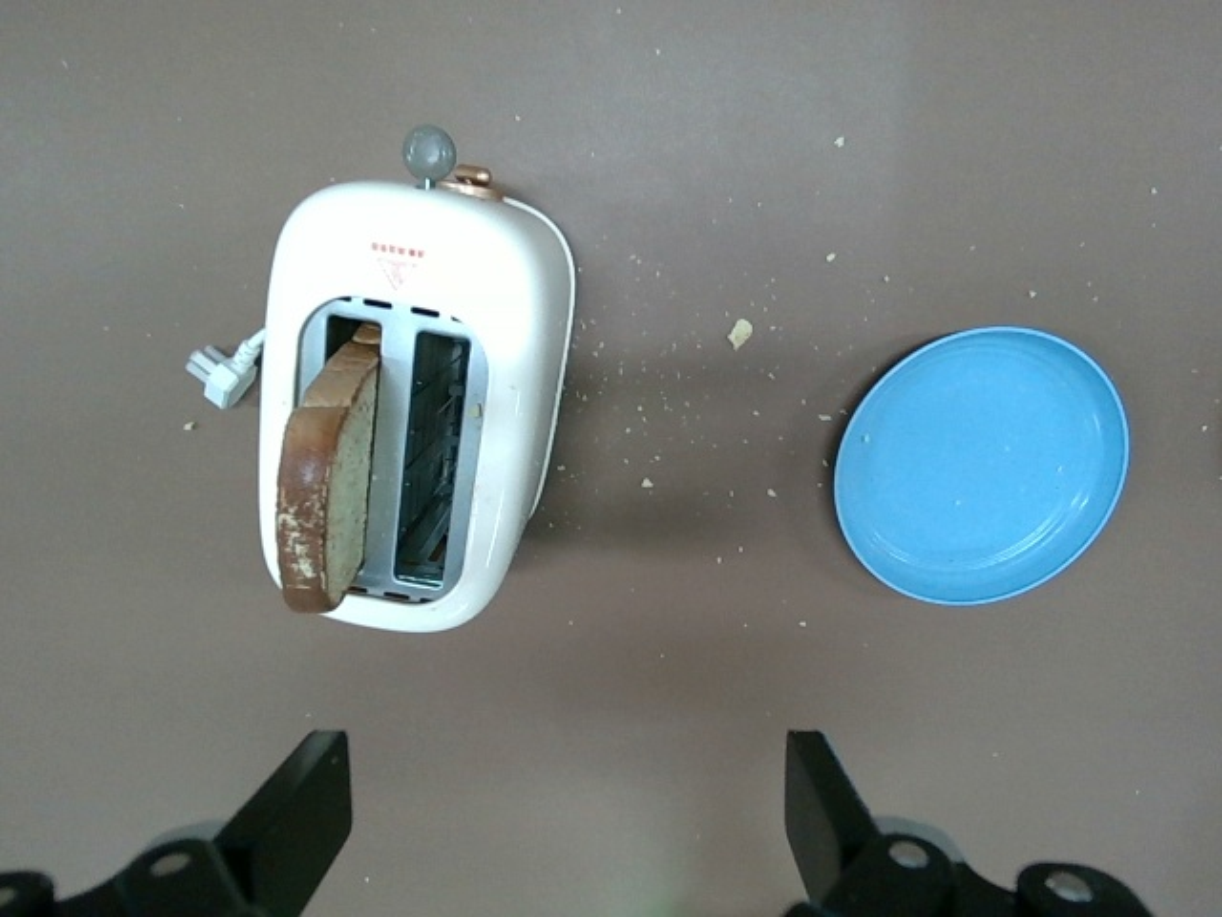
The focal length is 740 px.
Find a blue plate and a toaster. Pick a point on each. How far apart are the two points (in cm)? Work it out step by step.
Blue plate: pixel (982, 463), depth ≈ 51.7 cm
Toaster: pixel (434, 277), depth ≈ 32.7 cm
Difference across the image ≈ 34.7 cm
Depth difference = 51.7 − 32.7 = 19.0 cm
Total distance = √(difference across the image² + depth difference²) = √(34.7² + 19.0²) = 39.6 cm
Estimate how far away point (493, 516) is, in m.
0.36
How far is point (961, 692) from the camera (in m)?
0.58
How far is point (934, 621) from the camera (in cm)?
56.0
